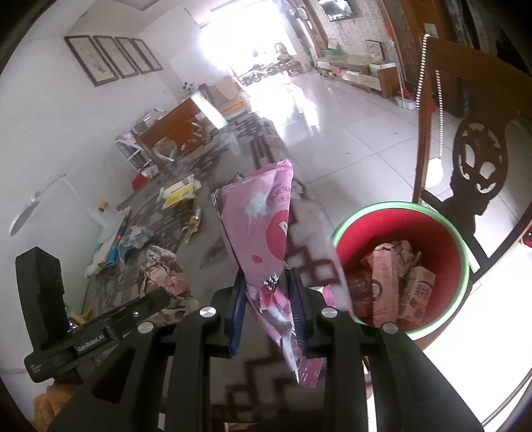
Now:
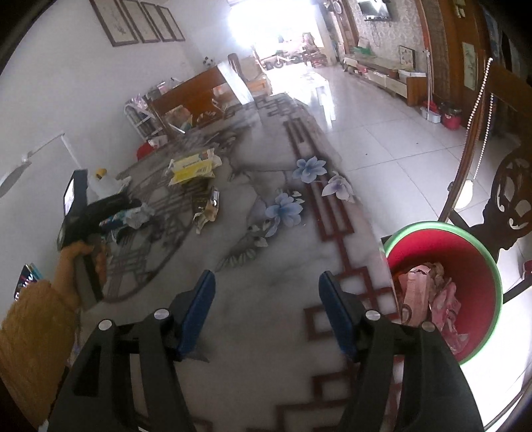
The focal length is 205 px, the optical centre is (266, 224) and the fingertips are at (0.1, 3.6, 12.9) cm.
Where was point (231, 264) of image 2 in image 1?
[210, 260]
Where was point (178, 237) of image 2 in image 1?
[172, 248]
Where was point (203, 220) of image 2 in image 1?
[190, 232]
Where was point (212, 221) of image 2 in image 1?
[196, 231]
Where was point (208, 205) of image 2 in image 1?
[191, 220]
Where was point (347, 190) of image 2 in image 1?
[296, 190]
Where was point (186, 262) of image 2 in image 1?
[179, 267]
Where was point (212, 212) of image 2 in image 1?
[195, 224]
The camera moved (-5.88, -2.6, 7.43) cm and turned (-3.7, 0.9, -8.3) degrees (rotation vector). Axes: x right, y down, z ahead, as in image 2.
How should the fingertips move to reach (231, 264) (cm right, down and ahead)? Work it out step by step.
Match in image 1: (210, 260)
Lens distortion: small
Without the rotation = (210, 260) rotated by (3.7, -0.9, 8.3) degrees = (203, 238)
Parallax in x = 203 - 231 = -28 px
Pixels from centre = 203 - 266 = -63 px
Depth = (focal length * move right - pixels from centre * move ahead) / parallax = (205 * (-5.88) - (-63) * 7.43) / (-28) = (-1205.4 - (-468.09)) / (-28) = -737.31 / (-28) = 26.3 cm
Right of the camera ~ -4.7 cm
Down from the camera ~ 5.3 cm
From the fingertips = (right, down, depth) - fingertips = (-4.7, 5.3, 26.3) - (0.1, 3.6, 12.9) = (-4.8, 1.7, 13.4) cm
Between the fingers? no
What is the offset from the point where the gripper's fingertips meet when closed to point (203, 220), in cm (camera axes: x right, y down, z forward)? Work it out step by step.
Match in image 1: (190, 232)
Lens distortion: too large to triangulate
Depth by eye ~ 31.9 cm
Right of the camera ~ -10.1 cm
Down from the camera ~ -0.6 cm
From the fingertips = (right, down, depth) - fingertips = (-10.1, -0.6, 31.9) - (0.1, 3.6, 12.9) = (-10.2, -4.2, 19.0) cm
Between the fingers? no
